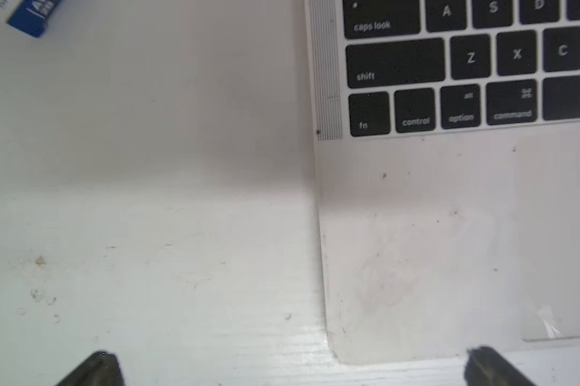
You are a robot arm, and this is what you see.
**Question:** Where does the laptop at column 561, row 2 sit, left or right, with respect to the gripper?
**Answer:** right

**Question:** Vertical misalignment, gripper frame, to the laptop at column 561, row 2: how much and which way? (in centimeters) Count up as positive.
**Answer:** 7.5

